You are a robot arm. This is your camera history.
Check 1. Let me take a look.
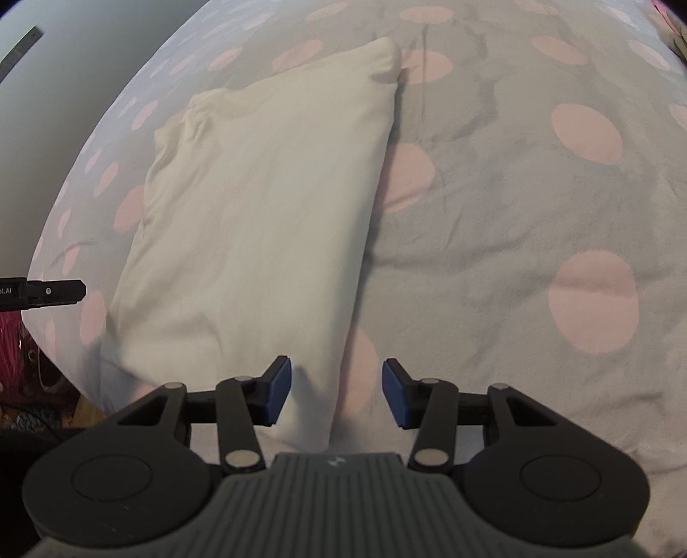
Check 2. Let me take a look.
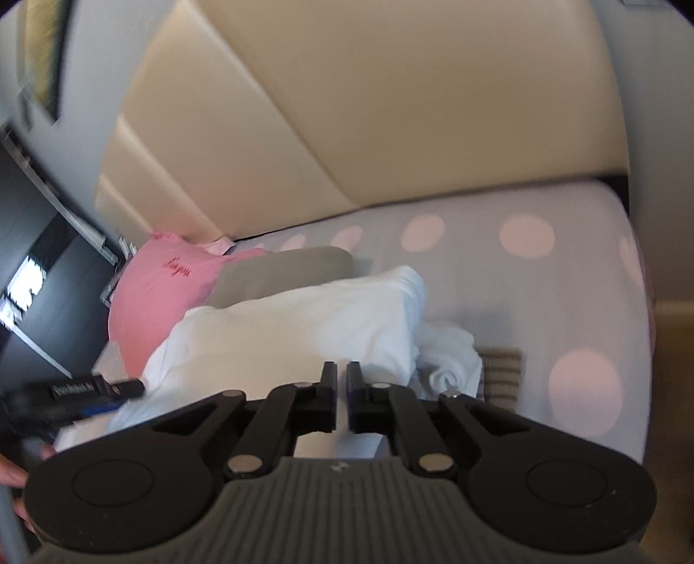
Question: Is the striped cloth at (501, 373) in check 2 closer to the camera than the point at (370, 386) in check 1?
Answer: nope

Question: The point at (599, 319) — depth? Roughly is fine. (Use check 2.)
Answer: 0.25 m

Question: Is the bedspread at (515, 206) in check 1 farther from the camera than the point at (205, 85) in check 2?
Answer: nope

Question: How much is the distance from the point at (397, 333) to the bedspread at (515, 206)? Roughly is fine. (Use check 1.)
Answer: 0.11 m

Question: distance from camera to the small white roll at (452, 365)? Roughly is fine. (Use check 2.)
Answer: 0.20 m

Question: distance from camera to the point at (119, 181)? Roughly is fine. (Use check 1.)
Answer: 0.38 m

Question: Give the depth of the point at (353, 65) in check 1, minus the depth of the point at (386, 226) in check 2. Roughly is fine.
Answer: -0.29 m

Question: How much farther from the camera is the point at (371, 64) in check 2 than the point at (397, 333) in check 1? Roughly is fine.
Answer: 0.17 m

